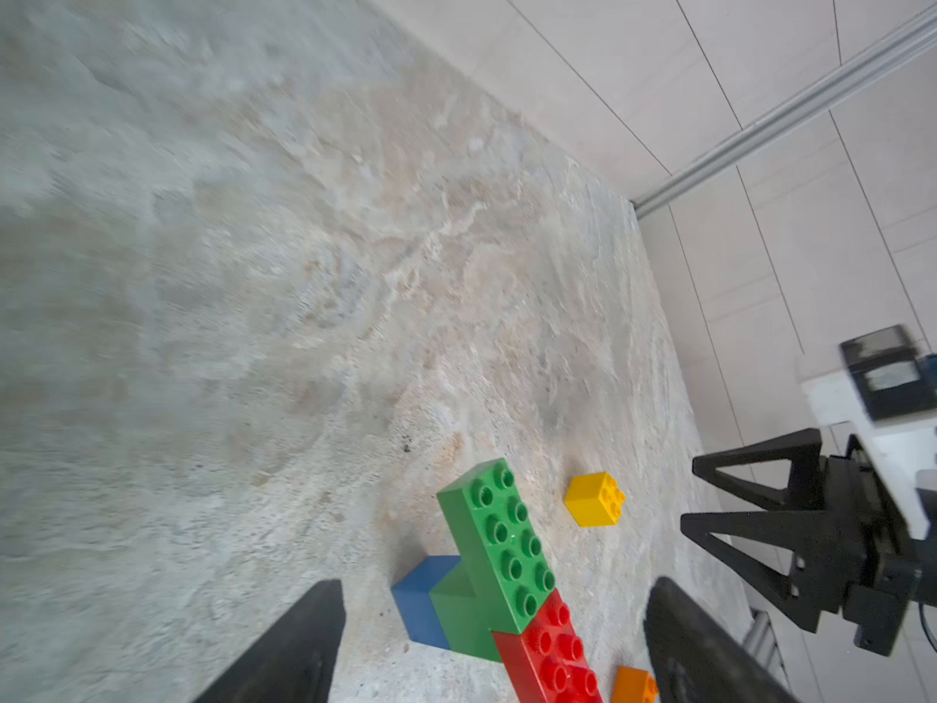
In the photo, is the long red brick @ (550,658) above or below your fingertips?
The long red brick @ (550,658) appears below the fingertips in the photo.

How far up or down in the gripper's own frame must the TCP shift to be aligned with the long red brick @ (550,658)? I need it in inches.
The up/down move of the end effector in its own frame that lines it up with the long red brick @ (550,658) is 3.6 in down.

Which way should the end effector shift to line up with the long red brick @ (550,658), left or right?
Right.

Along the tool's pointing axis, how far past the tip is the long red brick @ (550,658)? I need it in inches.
The long red brick @ (550,658): 1.4 in.

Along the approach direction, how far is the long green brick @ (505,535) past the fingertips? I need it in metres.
The long green brick @ (505,535) is 0.057 m ahead.

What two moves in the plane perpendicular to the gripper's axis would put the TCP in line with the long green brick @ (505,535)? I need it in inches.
To center the long green brick @ (505,535) on the tool axis, the gripper moves 0.2 in right and 1.8 in down.

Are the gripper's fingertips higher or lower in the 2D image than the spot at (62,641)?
The gripper's fingertips are higher in the 2D image.

